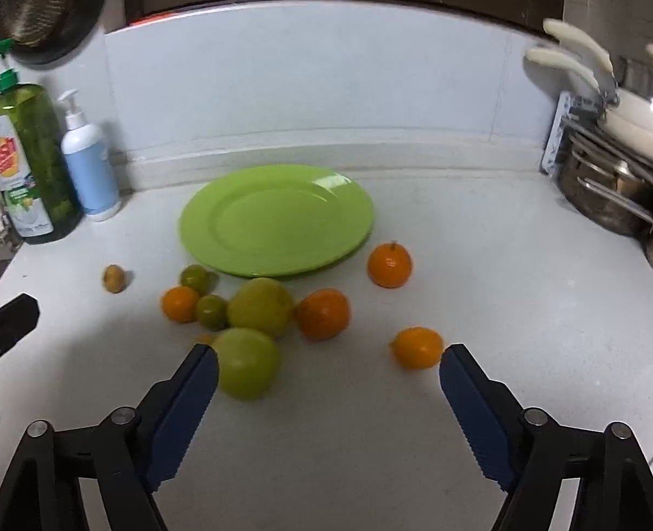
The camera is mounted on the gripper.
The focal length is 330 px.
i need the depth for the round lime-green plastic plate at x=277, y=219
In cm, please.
38cm
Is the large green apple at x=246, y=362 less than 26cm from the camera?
yes
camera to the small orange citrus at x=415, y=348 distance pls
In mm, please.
231mm
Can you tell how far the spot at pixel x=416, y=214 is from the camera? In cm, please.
40cm
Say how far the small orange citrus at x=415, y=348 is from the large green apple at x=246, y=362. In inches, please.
5in
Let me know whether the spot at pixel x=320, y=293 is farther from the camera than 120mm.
yes
